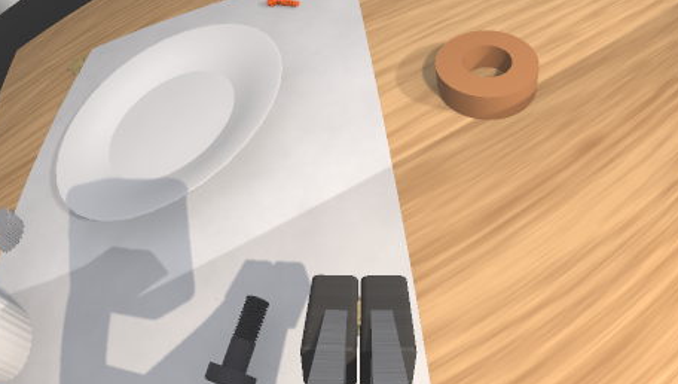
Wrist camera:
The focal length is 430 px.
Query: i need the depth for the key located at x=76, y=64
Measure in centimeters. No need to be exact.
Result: 43
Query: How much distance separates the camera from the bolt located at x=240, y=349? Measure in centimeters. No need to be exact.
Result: 18
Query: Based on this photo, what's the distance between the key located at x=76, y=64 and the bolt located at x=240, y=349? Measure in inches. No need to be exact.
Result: 16
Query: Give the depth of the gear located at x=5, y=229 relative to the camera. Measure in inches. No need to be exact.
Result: 11
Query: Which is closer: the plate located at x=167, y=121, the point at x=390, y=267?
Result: point at x=390, y=267
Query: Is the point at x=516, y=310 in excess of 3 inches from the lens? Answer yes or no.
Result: yes
